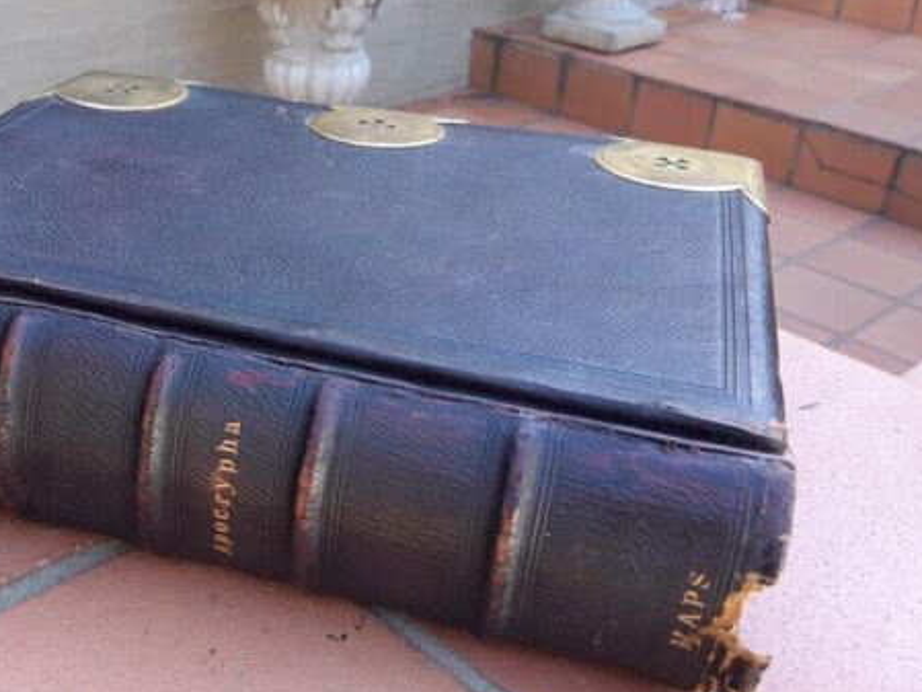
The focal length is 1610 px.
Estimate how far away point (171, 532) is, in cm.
51.4
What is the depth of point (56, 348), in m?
0.503
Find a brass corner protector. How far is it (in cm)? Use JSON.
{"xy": [684, 169], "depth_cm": 61.1}
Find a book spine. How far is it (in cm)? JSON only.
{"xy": [276, 469], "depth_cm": 48.7}
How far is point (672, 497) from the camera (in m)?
0.450
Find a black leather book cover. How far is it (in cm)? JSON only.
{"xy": [317, 356], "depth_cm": 48.8}
